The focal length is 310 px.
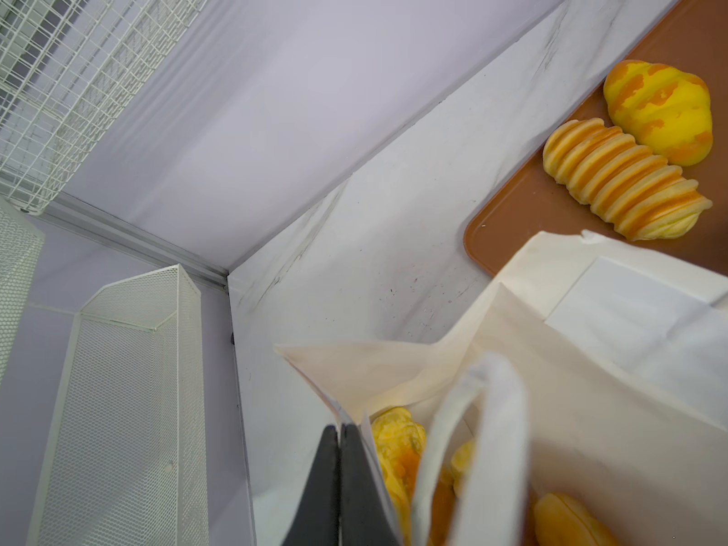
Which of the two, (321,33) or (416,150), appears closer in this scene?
(321,33)

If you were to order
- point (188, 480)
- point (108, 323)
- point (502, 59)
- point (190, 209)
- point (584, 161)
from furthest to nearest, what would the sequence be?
point (190, 209), point (502, 59), point (108, 323), point (584, 161), point (188, 480)

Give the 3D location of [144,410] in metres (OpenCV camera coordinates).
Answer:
(-0.275, 0.160, 0.366)

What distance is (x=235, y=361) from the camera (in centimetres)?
53.4

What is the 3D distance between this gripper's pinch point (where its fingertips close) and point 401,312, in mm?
313

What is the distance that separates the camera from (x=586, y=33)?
1.333 feet

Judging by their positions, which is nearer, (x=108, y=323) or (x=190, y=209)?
(x=108, y=323)

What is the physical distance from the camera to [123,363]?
37.1cm

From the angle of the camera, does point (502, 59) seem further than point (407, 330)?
Yes

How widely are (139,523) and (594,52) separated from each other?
726mm

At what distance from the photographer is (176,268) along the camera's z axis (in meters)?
0.35

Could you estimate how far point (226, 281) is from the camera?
627 mm

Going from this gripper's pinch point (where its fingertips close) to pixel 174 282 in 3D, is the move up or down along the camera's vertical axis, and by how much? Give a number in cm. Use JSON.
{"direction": "up", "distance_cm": 3.8}

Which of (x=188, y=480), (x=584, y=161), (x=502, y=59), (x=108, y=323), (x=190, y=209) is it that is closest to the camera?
(x=188, y=480)

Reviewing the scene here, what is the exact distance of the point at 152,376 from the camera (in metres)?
0.40

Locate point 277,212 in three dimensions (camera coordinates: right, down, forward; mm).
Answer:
(-167, -108, 574)

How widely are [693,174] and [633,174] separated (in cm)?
6.6

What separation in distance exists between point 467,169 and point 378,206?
0.13m

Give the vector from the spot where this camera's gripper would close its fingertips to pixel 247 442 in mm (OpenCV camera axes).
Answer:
(-169, 188, 360)

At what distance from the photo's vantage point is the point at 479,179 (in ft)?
1.35

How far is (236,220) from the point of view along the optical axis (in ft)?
1.83

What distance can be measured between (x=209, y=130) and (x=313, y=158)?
163 millimetres

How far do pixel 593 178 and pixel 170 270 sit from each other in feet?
1.51

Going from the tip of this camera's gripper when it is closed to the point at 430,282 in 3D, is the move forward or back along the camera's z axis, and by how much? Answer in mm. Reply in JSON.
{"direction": "forward", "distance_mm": 304}

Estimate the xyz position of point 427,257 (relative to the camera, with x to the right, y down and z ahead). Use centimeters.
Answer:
(8.1, -1.9, 41.1)

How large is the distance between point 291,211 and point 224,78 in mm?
238

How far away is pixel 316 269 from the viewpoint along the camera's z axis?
1.636 feet
